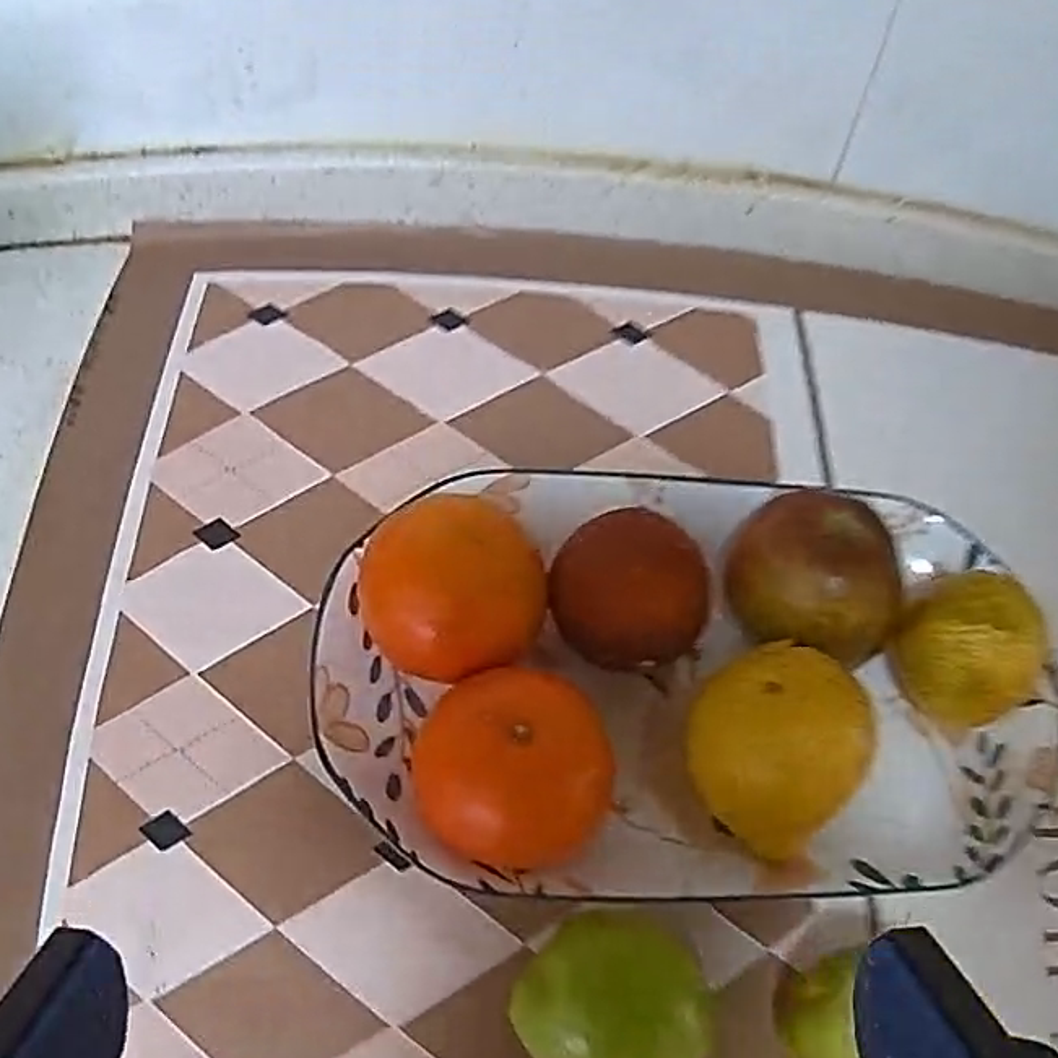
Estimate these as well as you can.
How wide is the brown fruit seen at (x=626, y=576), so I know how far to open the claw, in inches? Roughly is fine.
2 in

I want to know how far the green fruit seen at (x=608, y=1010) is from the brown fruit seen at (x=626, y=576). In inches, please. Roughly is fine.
5 in

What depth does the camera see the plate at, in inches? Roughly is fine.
13 in

